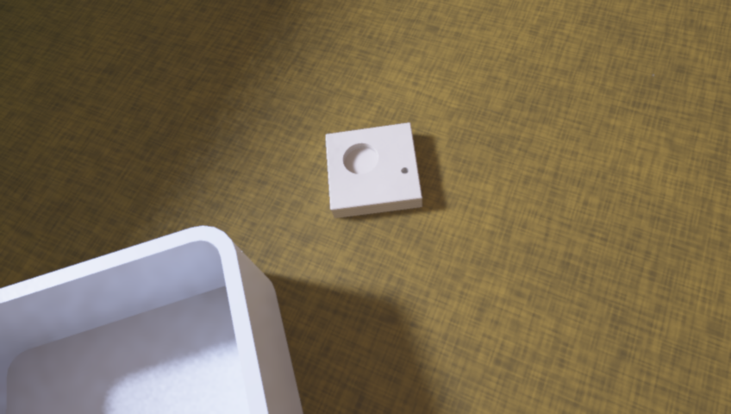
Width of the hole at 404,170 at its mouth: 5 millimeters
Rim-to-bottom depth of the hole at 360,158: 7 millimeters
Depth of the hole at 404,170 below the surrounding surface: 5 millimeters
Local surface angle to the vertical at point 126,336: 90 degrees
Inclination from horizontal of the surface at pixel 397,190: 0 degrees
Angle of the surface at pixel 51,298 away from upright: 0 degrees
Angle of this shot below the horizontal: 64 degrees
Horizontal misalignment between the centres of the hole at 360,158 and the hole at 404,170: 32 millimeters
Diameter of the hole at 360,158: 25 millimeters
